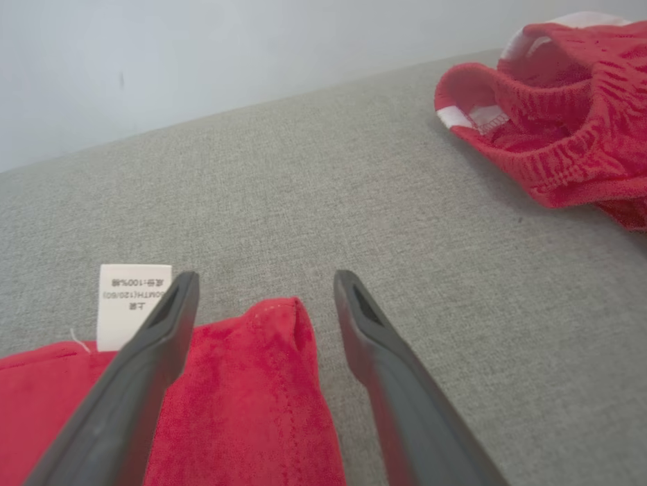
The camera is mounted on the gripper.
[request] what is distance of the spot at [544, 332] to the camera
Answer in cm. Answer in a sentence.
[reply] I'd estimate 12.5 cm.
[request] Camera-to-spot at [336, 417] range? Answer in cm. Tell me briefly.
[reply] Somewhere near 10.9 cm.
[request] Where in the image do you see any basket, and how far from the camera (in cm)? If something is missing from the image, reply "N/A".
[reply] N/A
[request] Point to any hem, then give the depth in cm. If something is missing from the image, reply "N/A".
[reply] [257, 356], 12.5 cm
